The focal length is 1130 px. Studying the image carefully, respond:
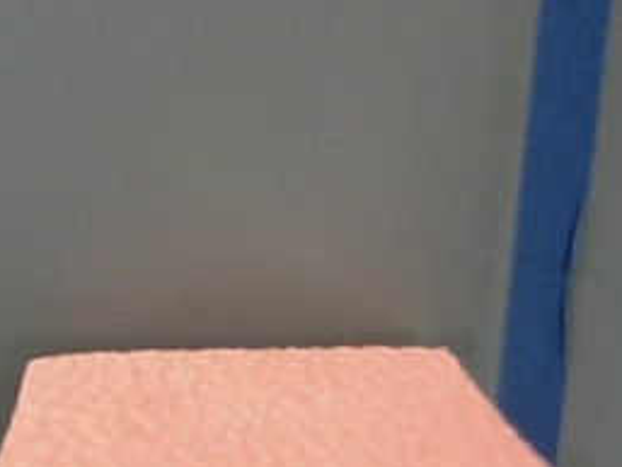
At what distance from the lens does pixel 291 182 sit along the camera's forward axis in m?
0.16

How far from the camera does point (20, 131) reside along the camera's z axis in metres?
0.16

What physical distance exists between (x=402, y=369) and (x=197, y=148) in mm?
42

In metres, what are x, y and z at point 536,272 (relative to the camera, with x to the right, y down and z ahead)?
(0.032, 0.006, 0.170)

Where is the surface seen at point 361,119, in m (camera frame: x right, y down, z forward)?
(0.007, -0.016, 0.163)

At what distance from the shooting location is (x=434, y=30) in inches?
6.37

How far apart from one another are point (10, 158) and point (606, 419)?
96mm

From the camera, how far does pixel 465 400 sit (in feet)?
0.48

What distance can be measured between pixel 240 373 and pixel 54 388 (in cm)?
2.5

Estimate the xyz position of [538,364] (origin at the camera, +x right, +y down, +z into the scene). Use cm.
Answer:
(3.3, 1.9, 17.2)

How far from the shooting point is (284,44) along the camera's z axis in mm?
159

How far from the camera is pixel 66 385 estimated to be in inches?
5.76

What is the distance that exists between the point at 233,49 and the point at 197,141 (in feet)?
0.04

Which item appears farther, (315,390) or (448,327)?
(448,327)

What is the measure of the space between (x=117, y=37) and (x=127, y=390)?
0.05 metres

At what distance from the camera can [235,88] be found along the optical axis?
0.523ft

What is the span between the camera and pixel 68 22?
0.508ft

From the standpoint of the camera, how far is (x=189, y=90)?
15.9cm
